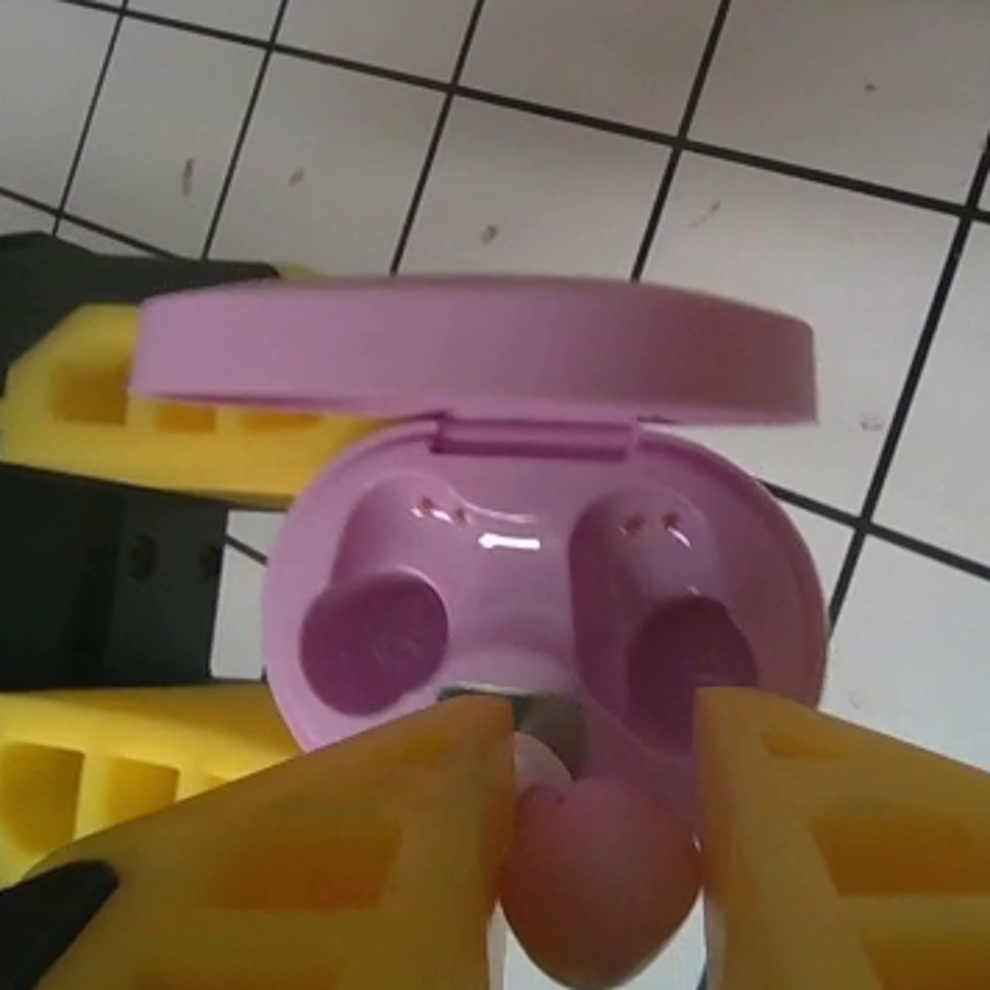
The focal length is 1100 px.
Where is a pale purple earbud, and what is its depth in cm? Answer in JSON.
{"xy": [596, 874], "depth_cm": 7.9}
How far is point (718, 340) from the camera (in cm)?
7.9
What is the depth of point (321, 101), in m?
0.453
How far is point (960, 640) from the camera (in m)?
0.319
